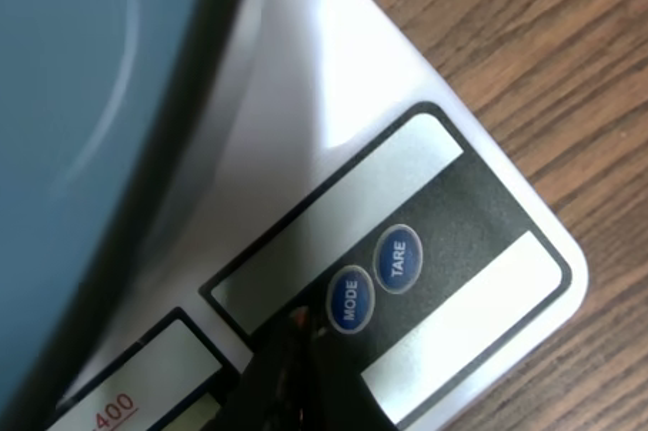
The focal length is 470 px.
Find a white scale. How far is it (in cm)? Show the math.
Location: (371, 217)
Opposite edges: (209, 189), (547, 336)
Size in the image = √((547 − 209)² + (336 − 189)²) = 369 px
Actual size ≈ 8.5 cm
Distance from the camera = focal length × actual size ÷ size in the image = 470 × 8.5 ÷ 369 = 10.8 cm
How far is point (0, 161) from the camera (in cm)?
10.5
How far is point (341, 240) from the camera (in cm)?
10.5
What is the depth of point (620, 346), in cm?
11.9
